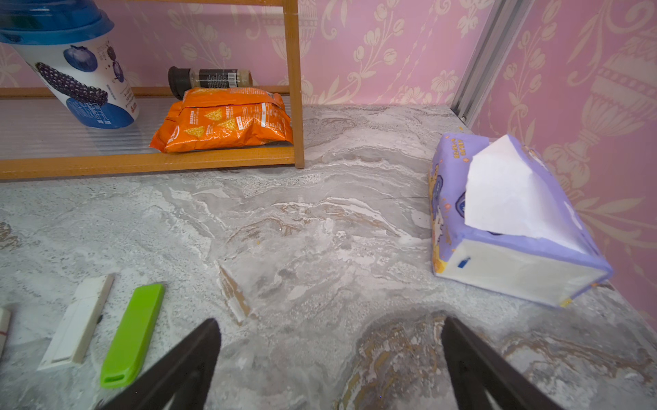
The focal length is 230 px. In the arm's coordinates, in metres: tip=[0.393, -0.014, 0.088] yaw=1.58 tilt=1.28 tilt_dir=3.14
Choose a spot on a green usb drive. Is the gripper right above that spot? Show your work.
Green usb drive: at (128, 347)
Where the gripper would land: (326, 379)
Gap right in the picture ≈ -0.125 m
Gap up in the picture ≈ 0.011 m
Picture right, in the arm's axes = (cos(yaw), sin(yaw)) = (cos(1.58), sin(1.58)) = (-0.009, 1.000)
Picture up, in the arm's axes = (-sin(yaw), cos(yaw)) = (-1.000, -0.009)
Move = gap right × picture right + gap up × picture up = -0.125 × (-0.009, 1.000) + 0.011 × (-1.000, -0.009) = (-0.010, -0.125) m
Goal = tip + move = (0.393, -0.014) + (-0.010, -0.125) = (0.383, -0.139) m
Length of the move = √((-0.010)² + (-0.125)²) = 0.125 m
Lined up (within 0.02 m)? 0.125 ≥ 0.02, so no
